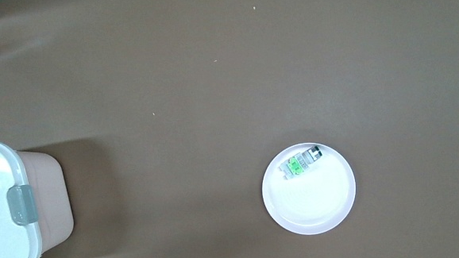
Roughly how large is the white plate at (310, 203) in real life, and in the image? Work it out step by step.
Actual size ≈ 18.4 cm
Edge pixels: (262, 188), (355, 188)
Apparent size = 355 − 262 = 93 px
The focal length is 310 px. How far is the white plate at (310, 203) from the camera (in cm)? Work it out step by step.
Distance = focal length × actual size / apparent size = 310 × 18.4 / 93 = 61.3 cm
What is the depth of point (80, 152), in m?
0.652
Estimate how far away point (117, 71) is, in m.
0.633
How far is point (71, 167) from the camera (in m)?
0.656
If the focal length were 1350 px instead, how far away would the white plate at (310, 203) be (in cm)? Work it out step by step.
Distance = focal length × actual size / apparent size = 1350 × 18.4 / 93 = 267.1 cm
